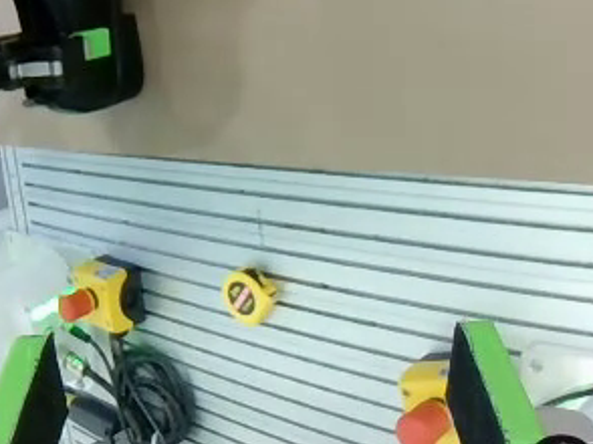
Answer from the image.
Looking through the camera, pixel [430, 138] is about 18.3 in away.
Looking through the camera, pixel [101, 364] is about 39.5 in away.
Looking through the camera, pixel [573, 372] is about 23.5 in away.
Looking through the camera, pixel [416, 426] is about 23.3 in away.
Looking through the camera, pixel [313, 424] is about 32.3 in away.
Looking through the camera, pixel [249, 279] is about 30.6 in away.
